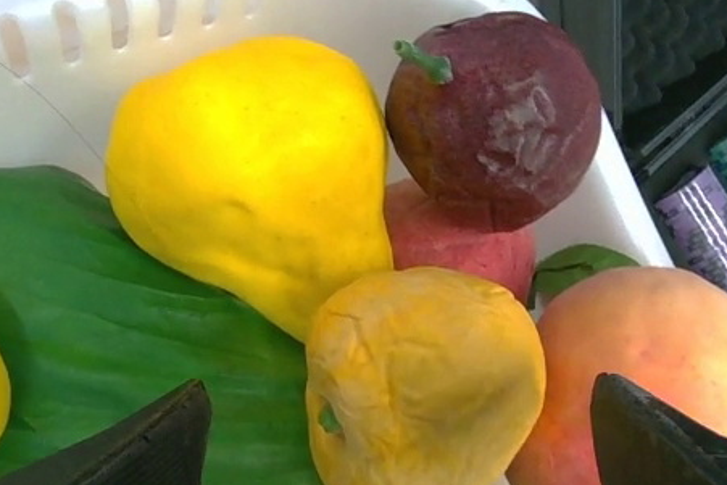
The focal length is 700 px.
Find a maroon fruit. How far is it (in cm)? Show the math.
Location: (495, 95)
Edges: (469, 18), (525, 224)
Size in pixels = sqrt((525 - 469)^2 + (224 - 18)^2) = 213 px
Real size ≈ 5.4 cm
Depth = focal length * real size / size in pixels = 700 * 5.4 / 213 = 17.7 cm
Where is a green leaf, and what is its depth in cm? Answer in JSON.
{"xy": [105, 326], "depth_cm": 17.7}
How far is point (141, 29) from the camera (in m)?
0.165
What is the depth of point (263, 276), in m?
0.178
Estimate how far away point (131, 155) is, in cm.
16.2
